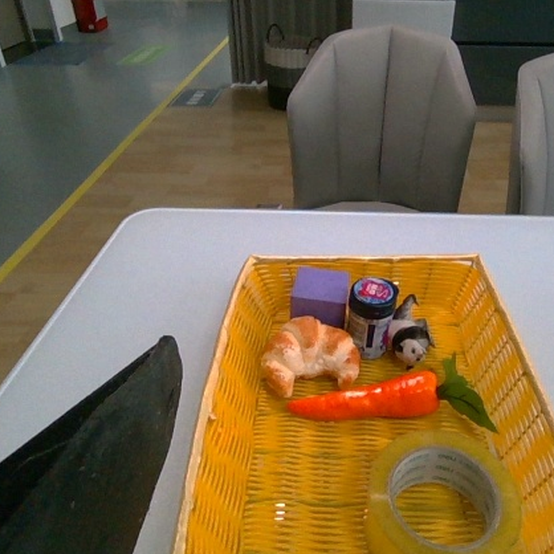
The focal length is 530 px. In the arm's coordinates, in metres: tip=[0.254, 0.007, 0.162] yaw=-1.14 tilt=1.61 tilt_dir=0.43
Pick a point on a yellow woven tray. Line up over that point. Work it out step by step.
Yellow woven tray: pixel (277, 480)
Going straight down, the gripper lands: below the picture
Offset right in the picture ≈ -0.050 m
Offset up in the picture ≈ 0.213 m
Picture right, in the arm's axes = (cos(yaw), sin(yaw)) = (cos(-1.14), sin(-1.14)) = (0.418, -0.909)
Picture up, in the arm's axes = (-sin(yaw), cos(yaw)) = (0.909, 0.418)
Move = offset right * picture right + offset up * picture up = -0.050 * (0.418, -0.909) + 0.213 * (0.909, 0.418) = (0.173, 0.134) m
Target = tip + move = (0.254, 0.007) + (0.173, 0.134) = (0.427, 0.141) m
Length of the move = sqrt(0.173^2 + 0.134^2) = 0.219 m
Already lined up (within 0.02 m)? 0.219 >= 0.02, so no
